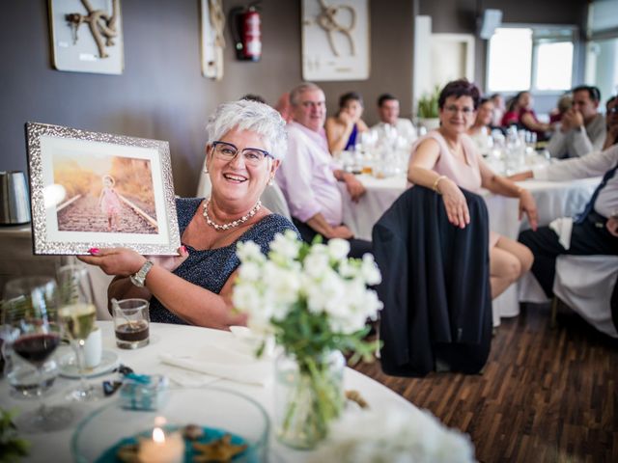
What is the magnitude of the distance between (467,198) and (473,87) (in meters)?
1.12

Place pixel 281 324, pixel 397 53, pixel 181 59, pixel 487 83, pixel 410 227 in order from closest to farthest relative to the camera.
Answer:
pixel 281 324 < pixel 410 227 < pixel 181 59 < pixel 397 53 < pixel 487 83

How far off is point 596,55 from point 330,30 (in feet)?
24.6

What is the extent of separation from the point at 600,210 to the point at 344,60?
15.0 ft

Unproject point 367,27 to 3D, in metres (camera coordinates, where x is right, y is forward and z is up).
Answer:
(0.75, 7.52, 2.62)

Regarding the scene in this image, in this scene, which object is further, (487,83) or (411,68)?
(487,83)

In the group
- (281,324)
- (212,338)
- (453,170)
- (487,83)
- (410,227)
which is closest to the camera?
(281,324)

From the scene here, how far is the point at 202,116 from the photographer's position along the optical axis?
4.98 meters

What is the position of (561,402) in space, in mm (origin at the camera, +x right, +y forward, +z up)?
(1210, 2807, -822)

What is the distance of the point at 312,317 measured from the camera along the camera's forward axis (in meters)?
0.88

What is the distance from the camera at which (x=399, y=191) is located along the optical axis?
3.93 metres

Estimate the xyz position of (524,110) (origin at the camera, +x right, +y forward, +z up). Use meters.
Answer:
(3.39, 9.20, 1.90)

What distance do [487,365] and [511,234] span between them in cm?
95

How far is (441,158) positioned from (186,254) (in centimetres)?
195

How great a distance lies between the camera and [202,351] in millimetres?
1373

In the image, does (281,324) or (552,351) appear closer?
(281,324)

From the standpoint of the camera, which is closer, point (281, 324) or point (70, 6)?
point (281, 324)

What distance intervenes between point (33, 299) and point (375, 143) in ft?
14.4

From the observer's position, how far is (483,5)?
1093 centimetres

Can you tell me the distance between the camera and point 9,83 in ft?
8.79

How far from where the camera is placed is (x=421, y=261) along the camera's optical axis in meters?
2.69

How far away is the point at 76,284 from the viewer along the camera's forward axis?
1121 mm

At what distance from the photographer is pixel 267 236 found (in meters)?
1.78
